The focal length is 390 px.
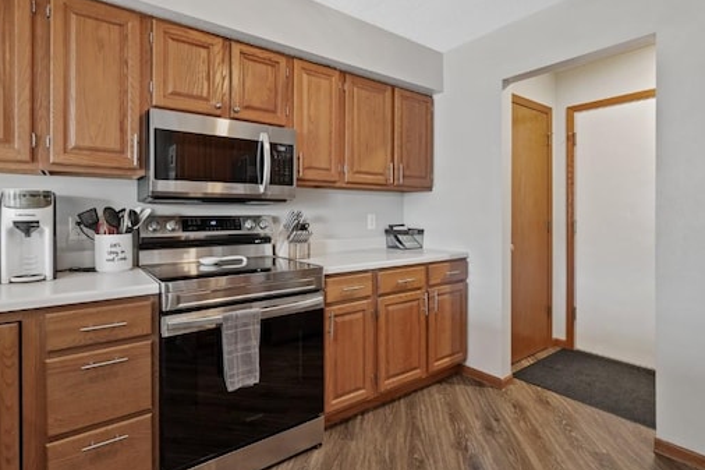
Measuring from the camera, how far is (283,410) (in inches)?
76.9

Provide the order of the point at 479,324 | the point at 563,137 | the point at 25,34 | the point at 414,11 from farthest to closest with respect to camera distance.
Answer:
the point at 563,137
the point at 479,324
the point at 414,11
the point at 25,34

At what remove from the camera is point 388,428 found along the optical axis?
7.54 ft

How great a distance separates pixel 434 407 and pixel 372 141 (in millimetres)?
1785

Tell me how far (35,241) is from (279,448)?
145cm

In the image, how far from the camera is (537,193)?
11.4 feet

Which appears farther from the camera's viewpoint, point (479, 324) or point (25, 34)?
point (479, 324)

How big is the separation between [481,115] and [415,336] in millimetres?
1613

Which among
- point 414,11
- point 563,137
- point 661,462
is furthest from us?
point 563,137

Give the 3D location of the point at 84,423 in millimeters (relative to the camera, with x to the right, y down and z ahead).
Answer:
(-995, 694, 1432)

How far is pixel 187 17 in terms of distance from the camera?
1840mm

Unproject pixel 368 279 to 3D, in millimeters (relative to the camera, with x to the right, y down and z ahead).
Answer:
(87, 258, 2344)

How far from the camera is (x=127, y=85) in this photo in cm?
178

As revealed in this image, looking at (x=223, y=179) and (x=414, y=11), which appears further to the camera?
(x=414, y=11)

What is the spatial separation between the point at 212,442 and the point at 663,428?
7.16ft

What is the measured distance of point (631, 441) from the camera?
87.4 inches

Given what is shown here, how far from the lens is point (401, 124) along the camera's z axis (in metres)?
2.94

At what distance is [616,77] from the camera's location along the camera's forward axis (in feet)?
10.7

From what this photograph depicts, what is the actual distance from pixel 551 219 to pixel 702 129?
5.69 ft

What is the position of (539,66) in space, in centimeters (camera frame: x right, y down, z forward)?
(118, -107, 253)

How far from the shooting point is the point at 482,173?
285 centimetres

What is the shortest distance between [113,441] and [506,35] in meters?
3.13

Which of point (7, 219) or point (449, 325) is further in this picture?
point (449, 325)
